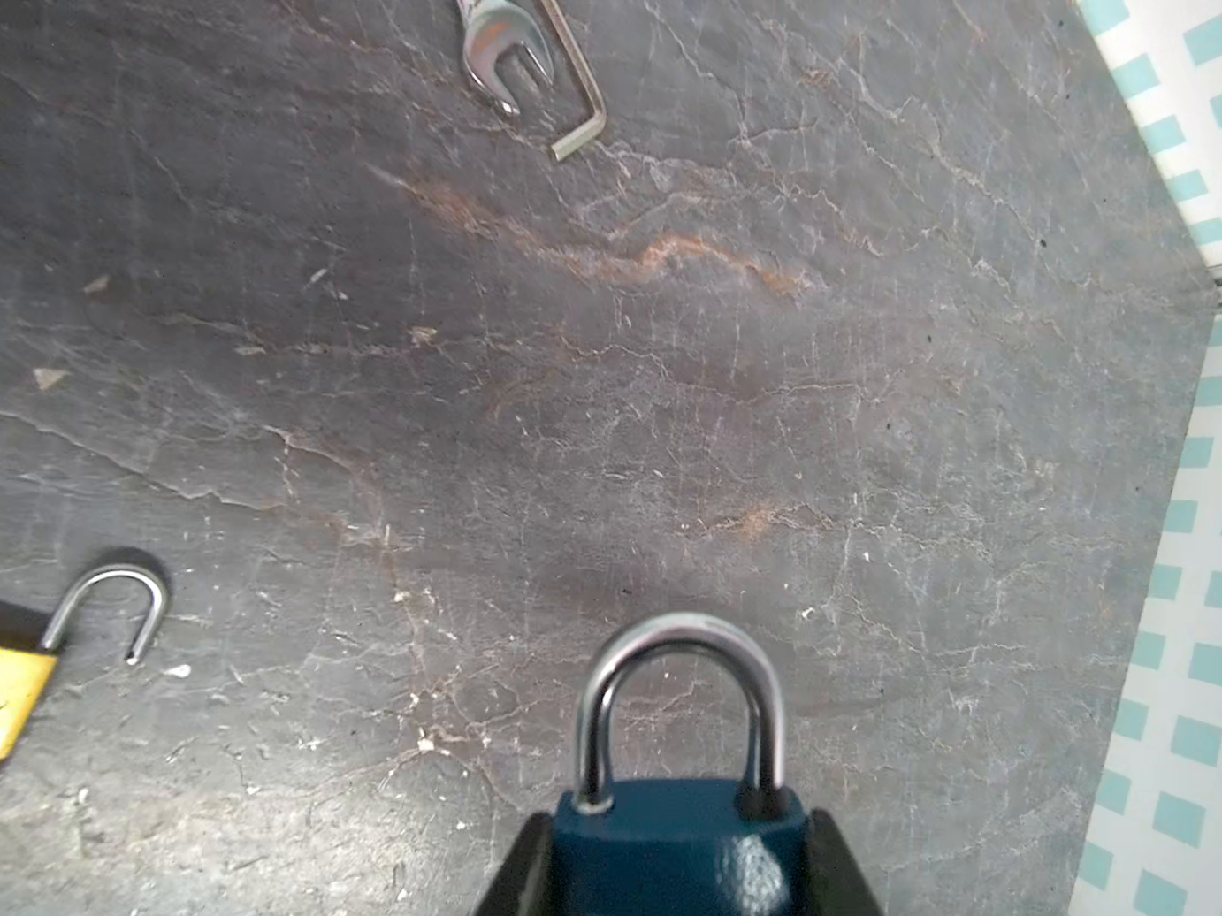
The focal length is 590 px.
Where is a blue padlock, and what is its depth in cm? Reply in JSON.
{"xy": [678, 864], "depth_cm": 7.9}
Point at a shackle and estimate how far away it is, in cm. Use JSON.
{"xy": [684, 631], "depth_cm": 8.7}
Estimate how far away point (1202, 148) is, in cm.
47.2
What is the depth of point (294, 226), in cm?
16.9
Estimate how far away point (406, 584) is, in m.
0.192
